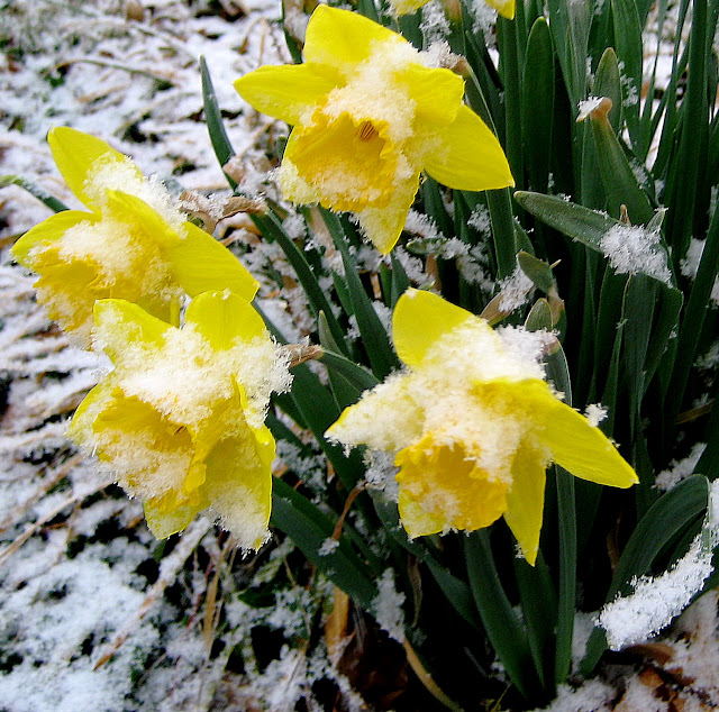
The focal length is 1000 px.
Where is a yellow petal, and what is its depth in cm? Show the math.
Location: (527, 501)
Opposite edges: (527, 447), (527, 560)
Size in pixels = 560 − 447 = 113 px
Actual size ≈ 3.1 cm
Distance from the camera = focal length × actual size ÷ size in pixels = 1000 × 3.1 ÷ 113 = 27.4 cm
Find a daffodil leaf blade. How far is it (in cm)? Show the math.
Location: (652, 545)
Opposite edges: (580, 668), (697, 475)
Size in pixels = √((697 − 580)² + (668 − 475)²) = 226 px
Actual size ≈ 7.1 cm
Distance from the camera = focal length × actual size ÷ size in pixels = 1000 × 7.1 ÷ 226 = 31.4 cm
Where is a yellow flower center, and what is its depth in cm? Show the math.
Location: (446, 489)
Opposite edges: (394, 463), (503, 512)
Size in pixels = √((503 − 394)² + (512 − 463)²) = 120 px
Actual size ≈ 3.0 cm
Distance from the camera = focal length × actual size ÷ size in pixels = 1000 × 3.0 ÷ 120 = 25.0 cm
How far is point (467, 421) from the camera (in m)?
0.25
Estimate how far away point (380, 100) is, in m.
0.27
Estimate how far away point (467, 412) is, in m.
0.25
